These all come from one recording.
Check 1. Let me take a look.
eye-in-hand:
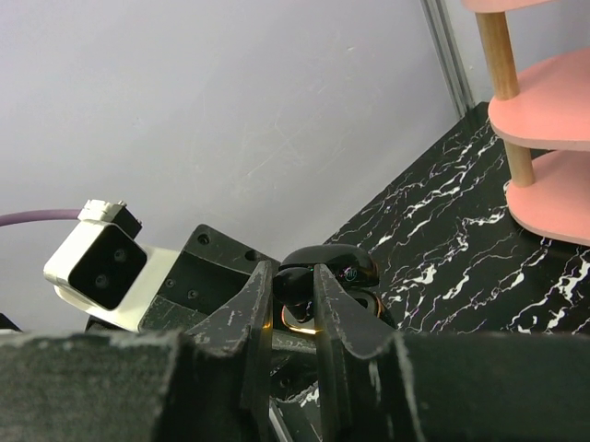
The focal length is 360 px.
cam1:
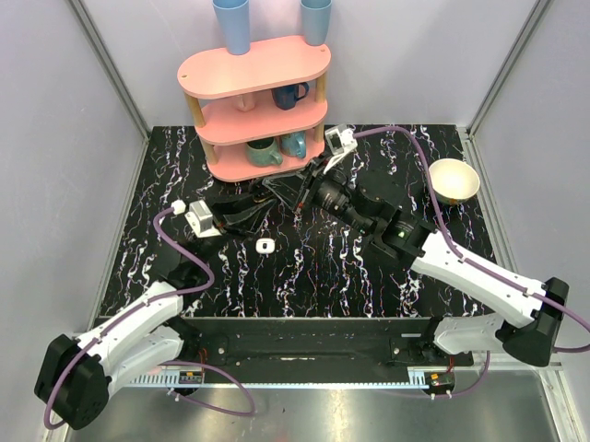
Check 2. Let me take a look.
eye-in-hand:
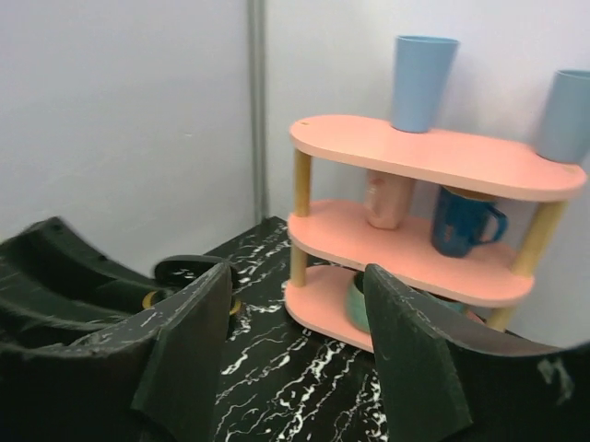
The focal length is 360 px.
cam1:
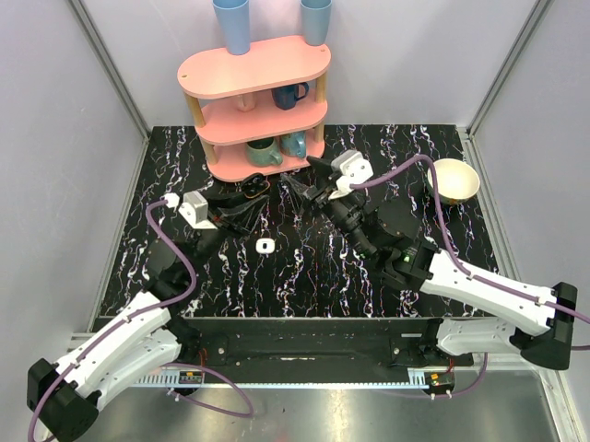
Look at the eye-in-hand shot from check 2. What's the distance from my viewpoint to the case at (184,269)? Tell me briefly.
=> Looks like 217 millimeters.
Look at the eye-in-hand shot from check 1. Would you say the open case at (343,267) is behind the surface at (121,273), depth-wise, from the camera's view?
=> no
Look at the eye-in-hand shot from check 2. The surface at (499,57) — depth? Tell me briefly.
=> Looks like 521 millimeters.
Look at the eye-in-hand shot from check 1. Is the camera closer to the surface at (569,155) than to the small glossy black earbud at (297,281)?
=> no
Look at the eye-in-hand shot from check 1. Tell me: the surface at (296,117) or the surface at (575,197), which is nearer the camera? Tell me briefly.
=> That would be the surface at (575,197).
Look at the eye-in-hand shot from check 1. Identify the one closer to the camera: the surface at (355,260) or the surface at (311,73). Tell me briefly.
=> The surface at (355,260), it seems.
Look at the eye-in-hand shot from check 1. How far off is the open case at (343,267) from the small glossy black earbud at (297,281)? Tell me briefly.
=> Around 22 millimeters.
